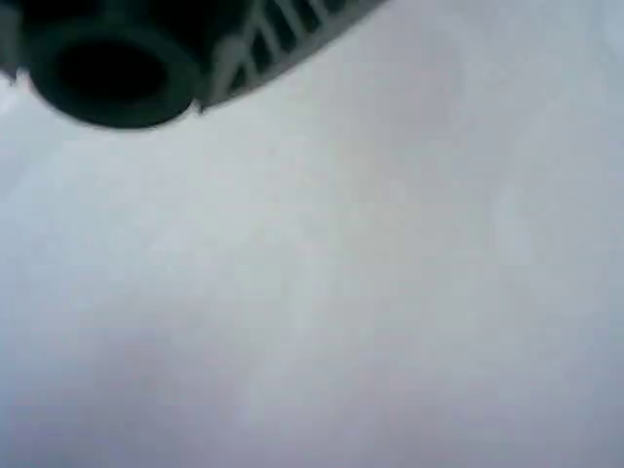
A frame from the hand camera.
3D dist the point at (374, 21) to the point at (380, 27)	0.003 m
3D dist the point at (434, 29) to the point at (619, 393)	0.206 m
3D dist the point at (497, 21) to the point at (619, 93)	0.056 m
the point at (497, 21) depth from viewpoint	0.157 m
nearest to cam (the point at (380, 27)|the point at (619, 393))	the point at (380, 27)
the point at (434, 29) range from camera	0.159 m
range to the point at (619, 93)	0.166 m
